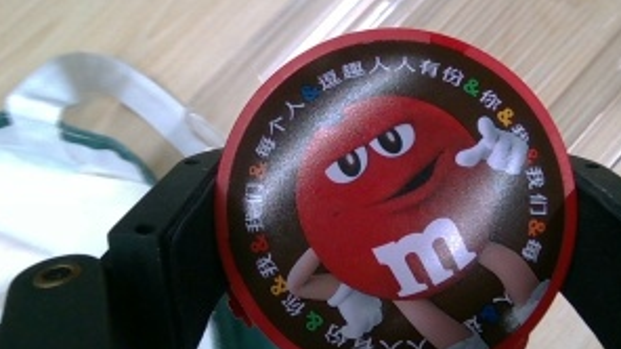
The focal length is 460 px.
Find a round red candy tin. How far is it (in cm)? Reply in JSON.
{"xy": [395, 202], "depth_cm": 7.8}
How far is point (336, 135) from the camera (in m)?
0.078
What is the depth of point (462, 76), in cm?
7.8
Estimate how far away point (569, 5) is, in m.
0.289
